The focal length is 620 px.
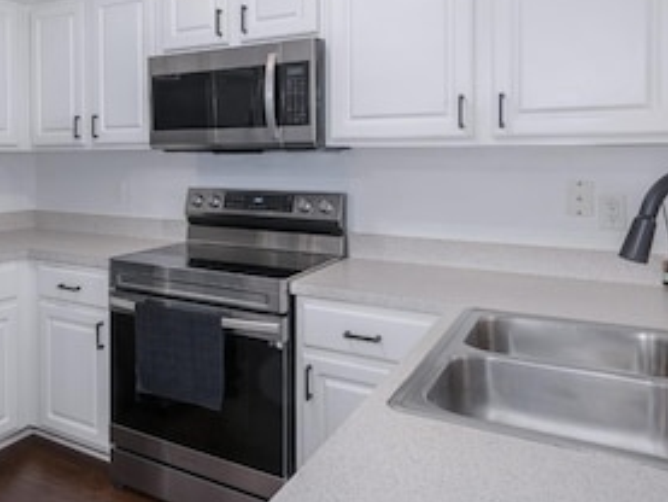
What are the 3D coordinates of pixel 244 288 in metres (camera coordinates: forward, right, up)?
(2.17, -0.32, -0.12)

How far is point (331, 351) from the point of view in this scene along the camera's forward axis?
215 centimetres

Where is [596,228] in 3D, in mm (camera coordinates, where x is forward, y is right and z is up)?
(2440, 841, 102)

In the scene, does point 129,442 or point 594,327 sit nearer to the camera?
point 594,327

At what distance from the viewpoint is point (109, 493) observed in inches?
95.2

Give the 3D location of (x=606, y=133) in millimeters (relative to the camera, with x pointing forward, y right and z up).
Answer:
(2084, 761, 364)

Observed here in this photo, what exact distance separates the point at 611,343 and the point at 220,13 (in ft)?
5.59

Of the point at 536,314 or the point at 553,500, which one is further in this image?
the point at 536,314

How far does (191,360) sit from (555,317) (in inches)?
45.1

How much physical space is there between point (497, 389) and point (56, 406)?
1949mm

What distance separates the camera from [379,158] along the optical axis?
2629 millimetres

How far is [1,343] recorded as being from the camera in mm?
2467

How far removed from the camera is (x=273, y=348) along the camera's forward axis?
7.08 feet

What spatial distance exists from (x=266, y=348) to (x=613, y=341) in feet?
3.18

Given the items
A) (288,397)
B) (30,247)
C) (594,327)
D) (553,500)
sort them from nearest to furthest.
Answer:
(553,500) < (594,327) < (288,397) < (30,247)

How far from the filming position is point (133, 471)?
7.94 feet

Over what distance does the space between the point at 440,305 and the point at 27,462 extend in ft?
6.05

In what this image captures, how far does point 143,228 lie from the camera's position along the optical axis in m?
3.04

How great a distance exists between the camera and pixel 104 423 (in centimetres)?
253

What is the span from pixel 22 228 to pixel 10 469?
1.33 m

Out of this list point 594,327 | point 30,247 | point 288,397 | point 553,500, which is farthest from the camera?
point 30,247

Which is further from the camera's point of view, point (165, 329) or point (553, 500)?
point (165, 329)

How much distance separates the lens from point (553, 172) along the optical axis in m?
2.45
